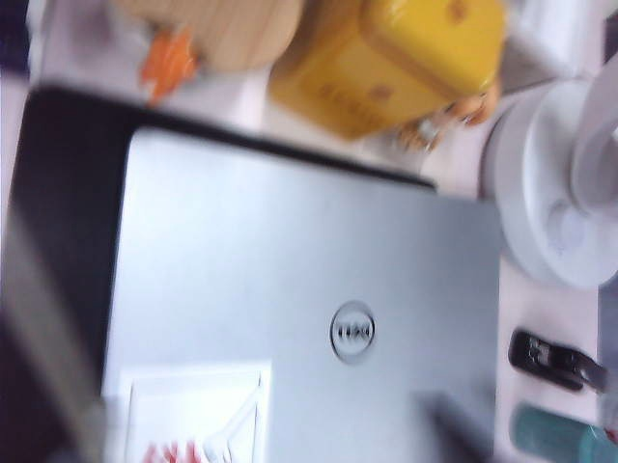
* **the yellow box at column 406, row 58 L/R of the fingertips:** right
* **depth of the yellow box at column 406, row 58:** 22.5 centimetres
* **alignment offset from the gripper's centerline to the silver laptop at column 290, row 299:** 1.1 centimetres left, 11.5 centimetres down
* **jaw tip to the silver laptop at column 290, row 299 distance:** 20.3 centimetres
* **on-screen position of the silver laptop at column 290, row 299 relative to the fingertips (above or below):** above
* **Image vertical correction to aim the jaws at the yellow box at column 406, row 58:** up
